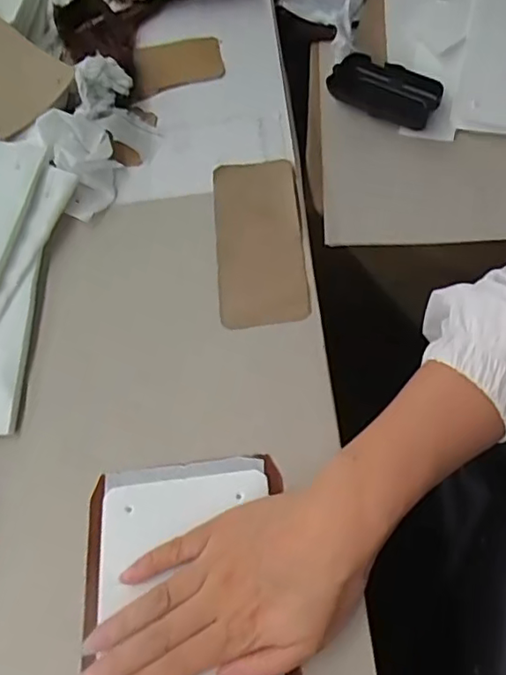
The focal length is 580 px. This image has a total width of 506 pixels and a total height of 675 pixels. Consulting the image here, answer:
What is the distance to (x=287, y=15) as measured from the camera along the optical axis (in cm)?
62.7

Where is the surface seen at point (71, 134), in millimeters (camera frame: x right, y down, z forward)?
(-163, -182, 521)

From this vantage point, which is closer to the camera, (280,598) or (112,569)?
(280,598)

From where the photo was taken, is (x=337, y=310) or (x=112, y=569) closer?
(x=112, y=569)

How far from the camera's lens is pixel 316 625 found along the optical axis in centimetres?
32.9

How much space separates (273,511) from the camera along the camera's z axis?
36.0 centimetres

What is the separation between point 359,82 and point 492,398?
35.7 centimetres

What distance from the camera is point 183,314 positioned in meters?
0.48

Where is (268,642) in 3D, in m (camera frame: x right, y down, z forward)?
(0.009, 0.169, 0.332)

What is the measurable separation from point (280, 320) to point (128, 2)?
1.454 ft

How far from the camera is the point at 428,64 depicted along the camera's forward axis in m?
0.55

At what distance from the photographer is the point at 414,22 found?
1.870ft

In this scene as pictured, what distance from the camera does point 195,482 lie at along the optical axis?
399 mm

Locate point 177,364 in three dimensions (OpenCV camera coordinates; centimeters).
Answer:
(-6.1, 2.2, 47.5)

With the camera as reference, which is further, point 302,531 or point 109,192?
point 109,192

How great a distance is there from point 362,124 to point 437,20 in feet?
0.54

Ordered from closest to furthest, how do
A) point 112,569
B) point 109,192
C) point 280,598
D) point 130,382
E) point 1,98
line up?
1. point 280,598
2. point 112,569
3. point 130,382
4. point 109,192
5. point 1,98

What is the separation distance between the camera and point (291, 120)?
1.796ft

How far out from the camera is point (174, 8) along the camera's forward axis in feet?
2.07

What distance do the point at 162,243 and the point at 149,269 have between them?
26 mm

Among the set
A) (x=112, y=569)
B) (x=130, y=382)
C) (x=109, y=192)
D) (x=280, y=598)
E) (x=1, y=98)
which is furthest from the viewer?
(x=1, y=98)

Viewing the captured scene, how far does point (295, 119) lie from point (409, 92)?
0.373 feet

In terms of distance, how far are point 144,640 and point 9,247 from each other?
313 mm
